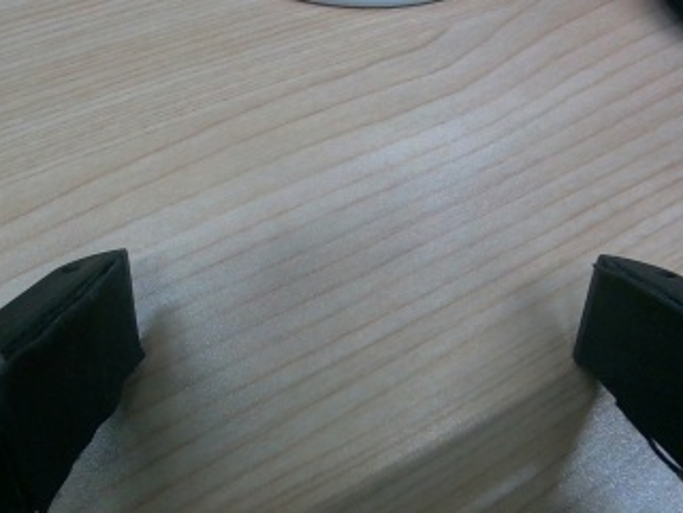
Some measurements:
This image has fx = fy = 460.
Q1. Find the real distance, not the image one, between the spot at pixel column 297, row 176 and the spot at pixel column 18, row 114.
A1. Around 78 mm.

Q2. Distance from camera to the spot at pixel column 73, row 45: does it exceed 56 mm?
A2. Yes.

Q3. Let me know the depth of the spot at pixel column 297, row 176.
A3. Around 115 mm.

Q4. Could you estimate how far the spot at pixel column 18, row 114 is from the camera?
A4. Around 119 mm.

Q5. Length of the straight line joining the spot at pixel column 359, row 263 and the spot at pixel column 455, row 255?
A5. Around 22 mm.

